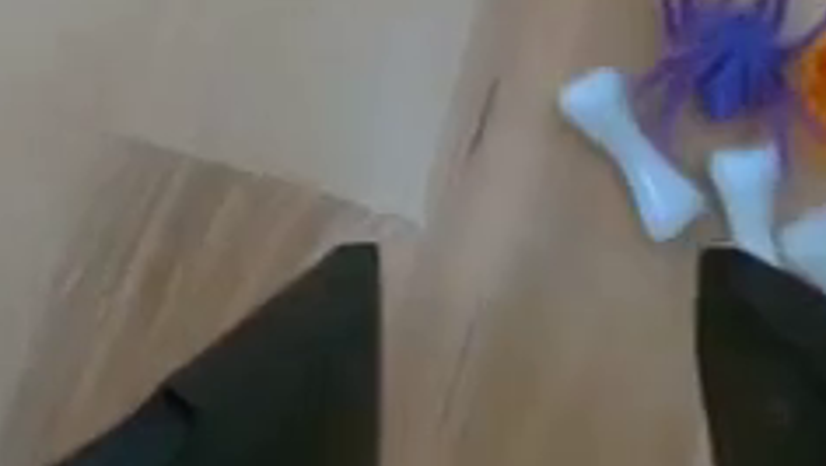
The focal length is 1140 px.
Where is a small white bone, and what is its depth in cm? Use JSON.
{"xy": [666, 197], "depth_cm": 15.6}
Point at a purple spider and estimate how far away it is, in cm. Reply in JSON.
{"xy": [722, 64], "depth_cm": 16.1}
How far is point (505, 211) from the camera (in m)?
0.154
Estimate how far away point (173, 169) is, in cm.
14.9
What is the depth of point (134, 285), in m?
0.146
